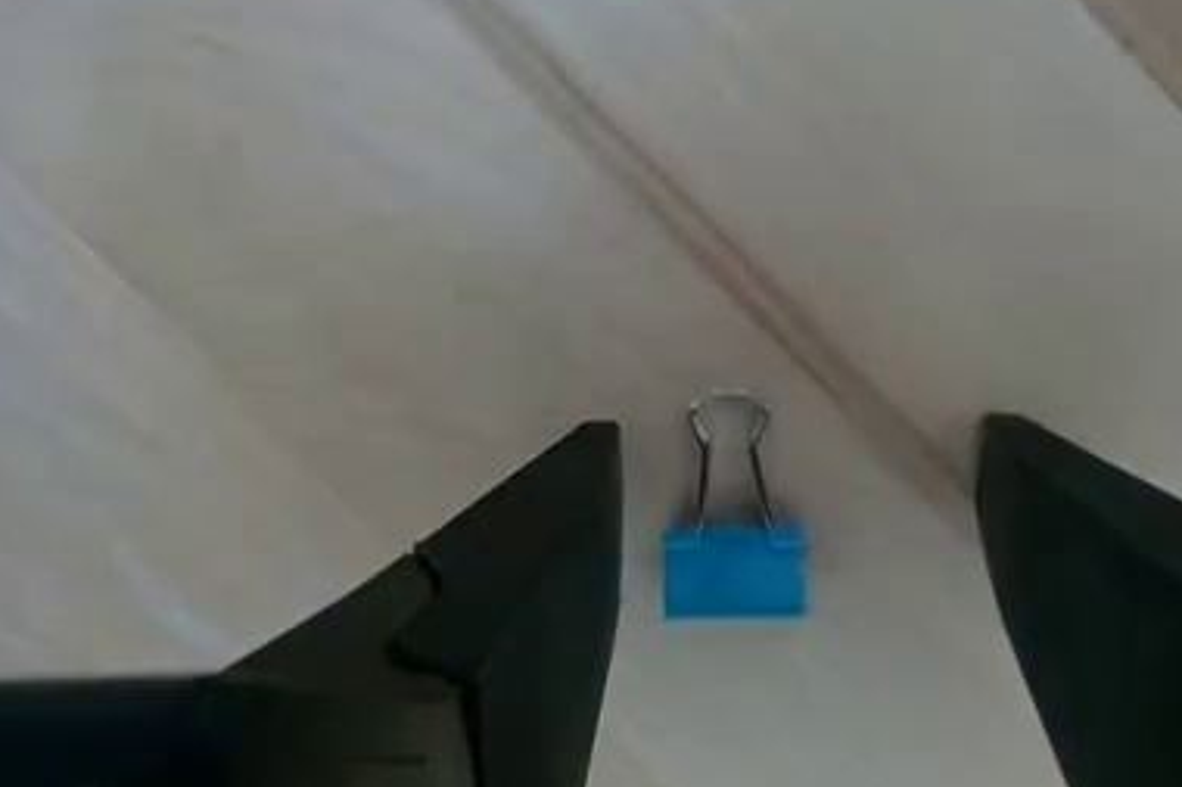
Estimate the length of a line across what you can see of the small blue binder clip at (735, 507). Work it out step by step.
Real size: about 2.4 cm
Edges: (735, 390), (735, 617)
Size in pixels = 617 - 390 = 227 px
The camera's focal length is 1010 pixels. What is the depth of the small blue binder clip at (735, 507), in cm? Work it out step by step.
Distance from the camera = focal length * real size / size in pixels = 1010 * 2.4 / 227 = 10.7 cm
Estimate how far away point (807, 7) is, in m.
0.101
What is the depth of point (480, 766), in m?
0.060
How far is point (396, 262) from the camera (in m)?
0.108
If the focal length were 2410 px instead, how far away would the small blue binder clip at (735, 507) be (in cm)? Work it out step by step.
Distance from the camera = focal length * real size / size in pixels = 2410 * 2.4 / 227 = 25.5 cm
